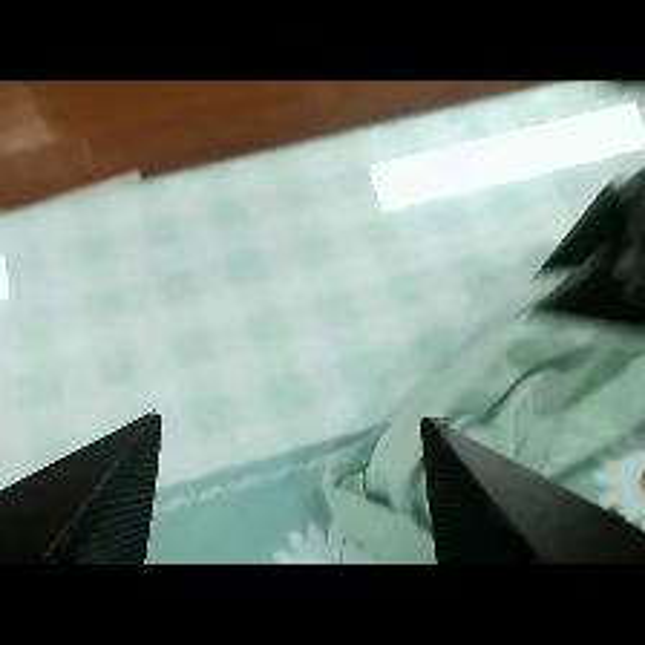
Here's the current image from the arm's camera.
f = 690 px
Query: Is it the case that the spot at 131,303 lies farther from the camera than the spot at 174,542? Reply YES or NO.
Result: YES.
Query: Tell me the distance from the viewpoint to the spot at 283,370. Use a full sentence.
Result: From the viewpoint of this photo, the spot at 283,370 is 68.5 centimetres away.
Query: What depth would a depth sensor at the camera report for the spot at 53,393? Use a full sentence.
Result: The camera sees the spot at 53,393 at a depth of 67.9 centimetres.
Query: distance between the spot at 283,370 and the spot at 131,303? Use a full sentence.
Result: The direct distance between the spot at 283,370 and the spot at 131,303 works out to 17.9 centimetres.
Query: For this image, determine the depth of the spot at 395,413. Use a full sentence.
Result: The range from the camera to the spot at 395,413 is 66.0 centimetres.
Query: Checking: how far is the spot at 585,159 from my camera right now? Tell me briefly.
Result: The spot at 585,159 sits 80.2 centimetres from the camera.
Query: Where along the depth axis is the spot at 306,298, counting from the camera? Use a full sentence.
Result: Looking through the camera, the spot at 306,298 is about 72.4 centimetres away.
